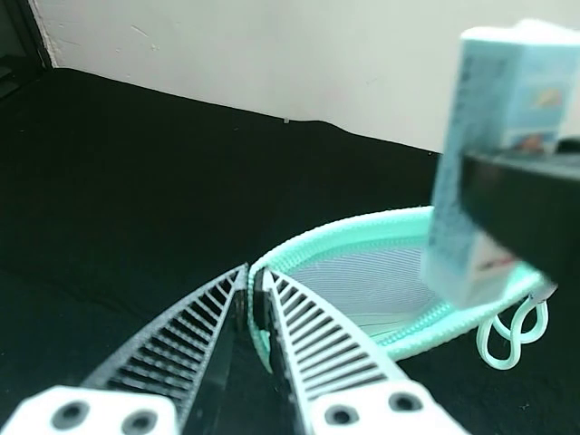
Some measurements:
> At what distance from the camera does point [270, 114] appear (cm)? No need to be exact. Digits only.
50
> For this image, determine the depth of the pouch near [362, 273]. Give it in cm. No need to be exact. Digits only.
16
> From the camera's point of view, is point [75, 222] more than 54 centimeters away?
No.
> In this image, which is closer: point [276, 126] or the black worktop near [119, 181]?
black worktop near [119, 181]
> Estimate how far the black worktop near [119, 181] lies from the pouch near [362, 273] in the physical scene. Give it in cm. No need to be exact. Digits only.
36
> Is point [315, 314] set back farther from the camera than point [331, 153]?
No.
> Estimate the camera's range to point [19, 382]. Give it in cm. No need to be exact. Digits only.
29
